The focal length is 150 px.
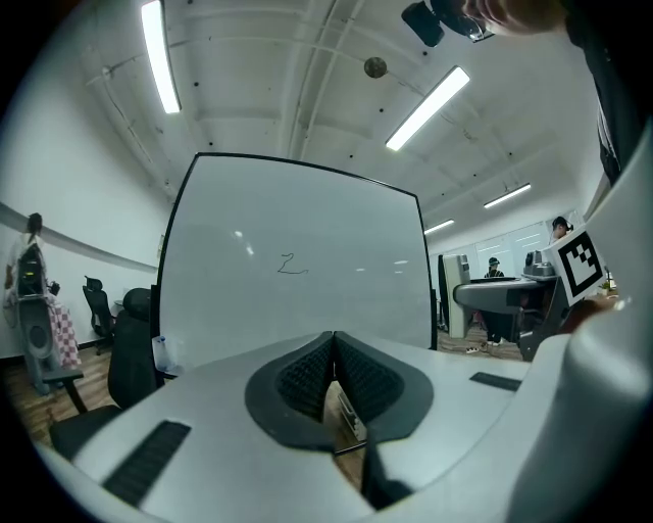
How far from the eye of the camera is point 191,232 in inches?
17.51

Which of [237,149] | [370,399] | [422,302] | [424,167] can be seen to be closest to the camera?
[370,399]

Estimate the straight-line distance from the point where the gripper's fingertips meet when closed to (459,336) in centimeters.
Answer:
18.1

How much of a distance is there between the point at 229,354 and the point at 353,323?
462 millimetres

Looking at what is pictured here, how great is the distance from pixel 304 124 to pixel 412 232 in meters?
2.311

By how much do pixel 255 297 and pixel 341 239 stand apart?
39.2 centimetres

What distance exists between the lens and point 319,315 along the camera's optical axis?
0.536 meters

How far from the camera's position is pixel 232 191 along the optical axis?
51.9cm

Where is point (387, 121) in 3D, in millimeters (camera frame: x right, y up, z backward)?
(948, 2207, -1868)

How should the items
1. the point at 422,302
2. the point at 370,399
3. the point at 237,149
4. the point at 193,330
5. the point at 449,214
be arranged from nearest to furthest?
the point at 370,399 < the point at 193,330 < the point at 422,302 < the point at 237,149 < the point at 449,214

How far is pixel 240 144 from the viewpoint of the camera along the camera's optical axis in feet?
6.552

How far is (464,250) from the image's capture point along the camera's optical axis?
13.389 feet

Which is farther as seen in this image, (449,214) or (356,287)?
(449,214)

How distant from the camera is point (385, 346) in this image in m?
0.082

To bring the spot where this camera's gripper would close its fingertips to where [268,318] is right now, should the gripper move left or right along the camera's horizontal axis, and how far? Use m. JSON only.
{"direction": "left", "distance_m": 0.205}

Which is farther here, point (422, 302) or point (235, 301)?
point (422, 302)

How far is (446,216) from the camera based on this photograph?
423.1 centimetres

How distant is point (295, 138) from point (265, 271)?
2.508 metres

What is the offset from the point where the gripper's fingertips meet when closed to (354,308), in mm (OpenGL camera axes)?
(97, -140, -472)

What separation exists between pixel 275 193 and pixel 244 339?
55.3cm

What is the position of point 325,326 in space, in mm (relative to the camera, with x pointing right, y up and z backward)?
(-6, -243, -535)

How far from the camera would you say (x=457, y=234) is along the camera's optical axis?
4296mm

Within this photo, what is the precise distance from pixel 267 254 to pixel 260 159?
437mm

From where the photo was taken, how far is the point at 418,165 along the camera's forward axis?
107.67 inches

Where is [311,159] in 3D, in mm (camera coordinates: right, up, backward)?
(-311, 1955, -2701)

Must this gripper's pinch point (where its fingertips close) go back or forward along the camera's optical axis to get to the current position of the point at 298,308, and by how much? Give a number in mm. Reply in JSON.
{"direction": "forward", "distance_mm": 407}

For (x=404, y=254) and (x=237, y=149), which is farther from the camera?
(x=237, y=149)
